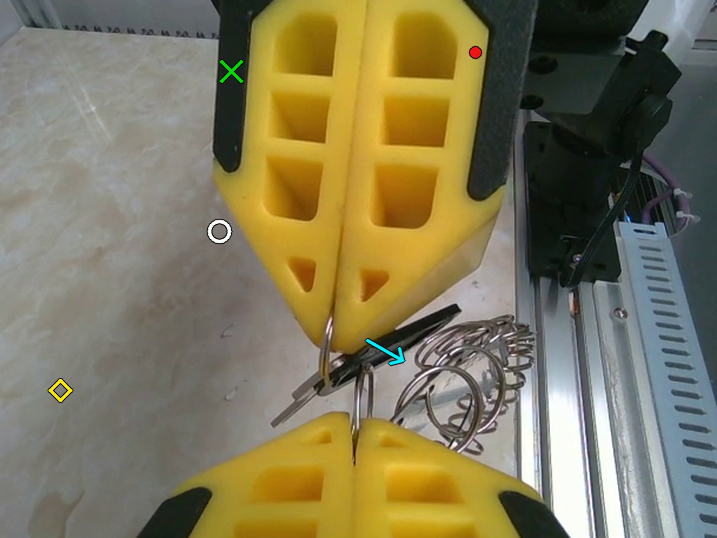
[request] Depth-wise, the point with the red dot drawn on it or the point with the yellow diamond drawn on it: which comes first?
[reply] the point with the red dot drawn on it
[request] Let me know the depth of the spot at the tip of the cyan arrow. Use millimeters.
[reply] 335 mm
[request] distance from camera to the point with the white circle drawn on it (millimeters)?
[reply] 418 mm
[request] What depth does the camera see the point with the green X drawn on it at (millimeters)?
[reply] 79 mm
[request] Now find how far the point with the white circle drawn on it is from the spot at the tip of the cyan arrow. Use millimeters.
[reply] 204 mm
